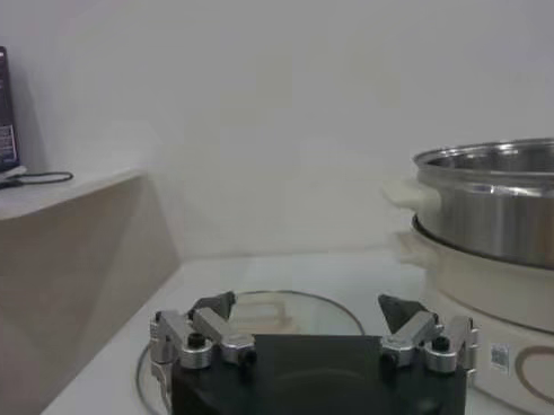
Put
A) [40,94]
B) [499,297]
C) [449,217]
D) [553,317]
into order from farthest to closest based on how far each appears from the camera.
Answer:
[40,94] → [449,217] → [499,297] → [553,317]

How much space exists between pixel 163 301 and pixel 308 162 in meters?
0.37

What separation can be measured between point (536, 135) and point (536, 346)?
501mm

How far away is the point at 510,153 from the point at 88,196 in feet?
2.22

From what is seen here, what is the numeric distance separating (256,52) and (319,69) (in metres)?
0.12

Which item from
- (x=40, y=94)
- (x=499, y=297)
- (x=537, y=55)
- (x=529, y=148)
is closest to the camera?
(x=499, y=297)

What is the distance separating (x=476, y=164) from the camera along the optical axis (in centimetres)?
48.3

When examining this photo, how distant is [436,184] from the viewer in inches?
13.94

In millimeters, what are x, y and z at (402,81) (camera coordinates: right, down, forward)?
(228, -229, 664)

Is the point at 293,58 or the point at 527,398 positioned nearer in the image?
the point at 527,398

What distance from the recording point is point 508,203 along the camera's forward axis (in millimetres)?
289

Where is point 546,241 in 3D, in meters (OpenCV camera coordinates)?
(0.208, 0.026, 0.274)

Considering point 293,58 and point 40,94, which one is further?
point 40,94

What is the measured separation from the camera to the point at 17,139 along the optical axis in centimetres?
74.5

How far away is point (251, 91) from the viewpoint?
27.75 inches

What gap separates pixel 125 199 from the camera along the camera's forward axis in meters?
0.76

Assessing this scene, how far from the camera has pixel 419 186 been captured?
382mm

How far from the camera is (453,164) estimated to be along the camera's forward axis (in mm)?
480

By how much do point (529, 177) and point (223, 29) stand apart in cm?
58.3

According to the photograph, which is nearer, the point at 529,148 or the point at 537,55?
the point at 529,148

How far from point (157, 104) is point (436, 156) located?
1.738 ft

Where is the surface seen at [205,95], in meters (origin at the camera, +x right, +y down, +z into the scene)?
(-0.135, -0.215, 0.717)

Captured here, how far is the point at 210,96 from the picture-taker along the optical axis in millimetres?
717
